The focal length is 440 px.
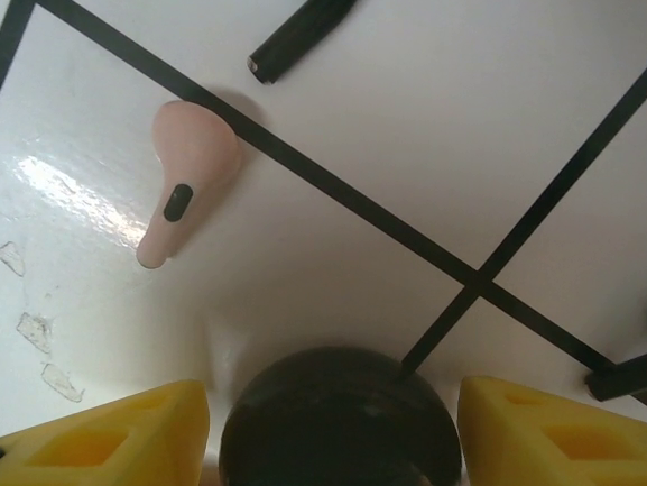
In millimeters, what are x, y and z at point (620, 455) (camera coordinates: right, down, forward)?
(44, 31, 65)

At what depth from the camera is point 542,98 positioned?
0.262 feet

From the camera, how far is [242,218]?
0.088 meters

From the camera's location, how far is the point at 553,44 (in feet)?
0.252

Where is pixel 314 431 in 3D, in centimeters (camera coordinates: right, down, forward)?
(-0.2, 3.4, 8.1)

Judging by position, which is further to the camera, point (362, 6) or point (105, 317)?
point (105, 317)

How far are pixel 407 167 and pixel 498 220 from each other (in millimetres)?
21

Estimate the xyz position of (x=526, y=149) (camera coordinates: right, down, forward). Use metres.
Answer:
(0.038, -0.018, 0.083)

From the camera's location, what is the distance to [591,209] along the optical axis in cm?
8.6

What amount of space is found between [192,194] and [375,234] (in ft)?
0.118

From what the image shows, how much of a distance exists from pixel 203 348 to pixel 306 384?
2.8 centimetres

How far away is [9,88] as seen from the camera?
3.18 inches

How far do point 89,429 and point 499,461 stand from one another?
0.067 meters

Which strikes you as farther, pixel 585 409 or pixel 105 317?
pixel 105 317

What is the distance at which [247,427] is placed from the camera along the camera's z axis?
0.278 ft

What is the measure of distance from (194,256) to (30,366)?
0.048 meters

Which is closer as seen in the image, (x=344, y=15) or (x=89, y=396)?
(x=344, y=15)

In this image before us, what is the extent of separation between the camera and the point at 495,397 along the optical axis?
78 mm

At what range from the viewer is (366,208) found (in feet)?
0.285

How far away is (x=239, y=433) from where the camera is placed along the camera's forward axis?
8.5 centimetres

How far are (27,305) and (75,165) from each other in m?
0.034
